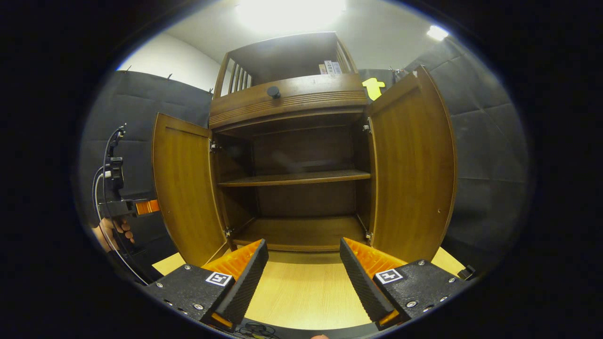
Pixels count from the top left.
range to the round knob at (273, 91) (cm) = 38.9
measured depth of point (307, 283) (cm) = 37.5
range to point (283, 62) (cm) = 67.2
